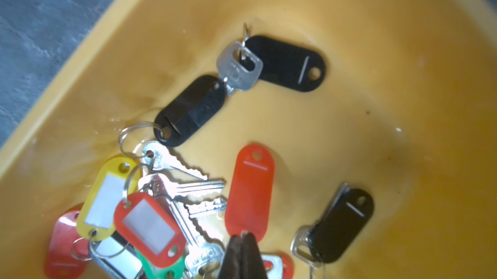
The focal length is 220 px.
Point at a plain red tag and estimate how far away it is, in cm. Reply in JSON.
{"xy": [249, 193], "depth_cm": 11.5}
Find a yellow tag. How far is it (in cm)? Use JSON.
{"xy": [104, 196], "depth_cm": 12.8}
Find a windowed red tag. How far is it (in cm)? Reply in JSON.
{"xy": [149, 226], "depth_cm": 12.2}
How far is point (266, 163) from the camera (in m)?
0.121
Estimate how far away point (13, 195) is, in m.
0.088
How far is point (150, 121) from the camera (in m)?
0.124
